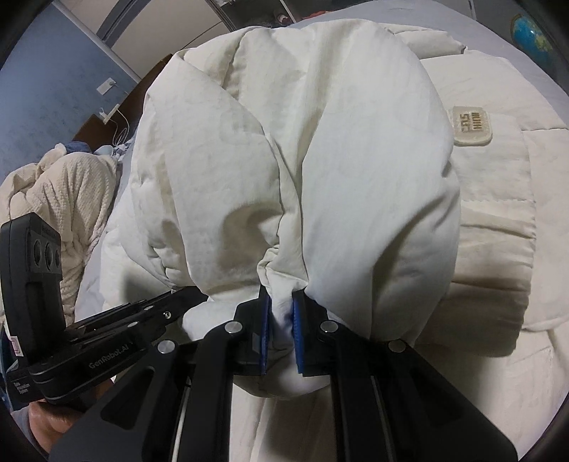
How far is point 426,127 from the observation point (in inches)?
2.62

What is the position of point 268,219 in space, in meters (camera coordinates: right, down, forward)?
(-0.007, -0.006, 0.111)

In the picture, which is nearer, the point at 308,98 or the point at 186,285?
the point at 308,98

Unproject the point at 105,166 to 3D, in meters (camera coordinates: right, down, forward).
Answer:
(-0.684, -0.252, 0.605)

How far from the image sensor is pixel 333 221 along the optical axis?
0.091 m

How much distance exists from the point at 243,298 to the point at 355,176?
88 millimetres

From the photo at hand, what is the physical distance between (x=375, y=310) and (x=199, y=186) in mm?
105

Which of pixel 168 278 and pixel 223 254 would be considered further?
pixel 168 278

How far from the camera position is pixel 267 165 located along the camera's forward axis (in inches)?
4.09

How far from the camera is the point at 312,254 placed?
0.100m

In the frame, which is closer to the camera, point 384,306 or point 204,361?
point 204,361

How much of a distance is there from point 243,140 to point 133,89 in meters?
1.374

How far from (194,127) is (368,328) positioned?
13.4 centimetres

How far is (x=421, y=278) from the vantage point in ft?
0.252

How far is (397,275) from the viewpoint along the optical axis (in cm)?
8.0

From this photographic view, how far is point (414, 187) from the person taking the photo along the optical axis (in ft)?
0.231

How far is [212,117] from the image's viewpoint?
0.102m

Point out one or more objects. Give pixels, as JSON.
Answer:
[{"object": "cream knitted blanket", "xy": [60, 199]}]
